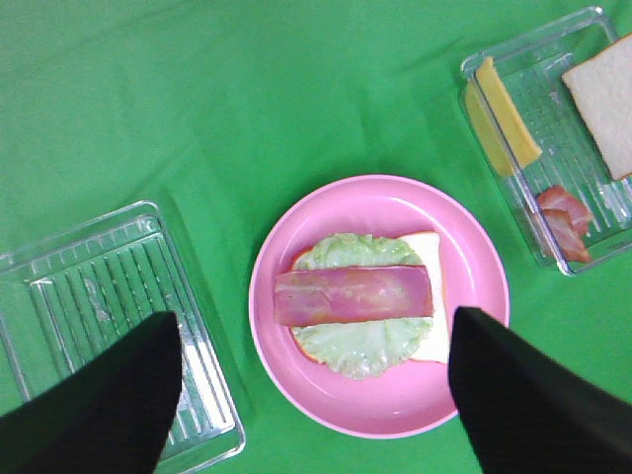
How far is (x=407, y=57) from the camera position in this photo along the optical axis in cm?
45.6

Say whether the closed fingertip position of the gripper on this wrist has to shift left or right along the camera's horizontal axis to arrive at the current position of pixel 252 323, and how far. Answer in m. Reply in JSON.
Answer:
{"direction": "left", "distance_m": 0.048}

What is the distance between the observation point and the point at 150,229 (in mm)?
415

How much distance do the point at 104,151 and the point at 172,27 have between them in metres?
0.128

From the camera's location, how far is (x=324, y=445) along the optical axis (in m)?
0.403

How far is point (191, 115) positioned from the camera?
1.424 ft

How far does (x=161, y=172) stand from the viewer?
42.5cm

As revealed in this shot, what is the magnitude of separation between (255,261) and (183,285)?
63 millimetres

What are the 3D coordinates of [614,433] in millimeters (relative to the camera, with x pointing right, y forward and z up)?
(41, 68, -30)

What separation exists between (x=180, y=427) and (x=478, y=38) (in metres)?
0.434

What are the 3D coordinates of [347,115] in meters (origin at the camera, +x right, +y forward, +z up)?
(0.030, 0.444, 0.092)

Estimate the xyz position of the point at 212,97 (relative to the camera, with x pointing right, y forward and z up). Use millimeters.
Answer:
(-91, 438, 106)

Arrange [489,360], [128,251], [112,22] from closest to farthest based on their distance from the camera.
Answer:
[489,360] → [128,251] → [112,22]

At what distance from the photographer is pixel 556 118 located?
0.458 m

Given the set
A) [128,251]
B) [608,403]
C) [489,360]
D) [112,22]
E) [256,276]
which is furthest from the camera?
[112,22]

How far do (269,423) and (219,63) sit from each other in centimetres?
31.4

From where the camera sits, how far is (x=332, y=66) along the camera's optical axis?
450 mm

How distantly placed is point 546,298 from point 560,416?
1.318 feet

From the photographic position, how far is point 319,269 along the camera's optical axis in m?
0.396

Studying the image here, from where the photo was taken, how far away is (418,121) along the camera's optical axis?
44.8 cm

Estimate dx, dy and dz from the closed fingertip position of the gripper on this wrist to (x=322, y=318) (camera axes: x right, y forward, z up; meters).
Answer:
(0.007, 0.269, -0.051)

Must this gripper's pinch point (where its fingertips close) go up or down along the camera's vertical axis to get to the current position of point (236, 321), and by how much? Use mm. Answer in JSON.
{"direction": "down", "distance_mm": 58}

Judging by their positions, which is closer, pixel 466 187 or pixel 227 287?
pixel 227 287

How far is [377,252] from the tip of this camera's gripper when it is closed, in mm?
286

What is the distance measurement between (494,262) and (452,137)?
12.1 centimetres

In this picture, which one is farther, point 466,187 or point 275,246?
point 466,187

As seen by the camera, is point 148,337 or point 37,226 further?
point 37,226
